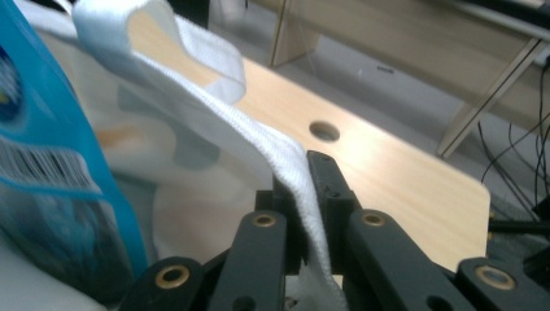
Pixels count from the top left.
Input: I'd like to know which is nearer the camera: the surface at (x=284, y=112) or the surface at (x=310, y=230).
Output: the surface at (x=310, y=230)
Input: I'd like to know which is nearer the camera: the surface at (x=366, y=79) or the white hem seen at (x=292, y=169).
Output: the white hem seen at (x=292, y=169)
Input: I'd like to know which is nearer the camera: the surface at (x=510, y=202) or the surface at (x=327, y=268).
Output: the surface at (x=327, y=268)
Input: I'd like to know which is nearer the camera: the packet seen at (x=46, y=149) or the surface at (x=276, y=250).
Output: the surface at (x=276, y=250)
Input: Depth estimate for the surface at (x=296, y=169), please.
Output: about 8.8 cm
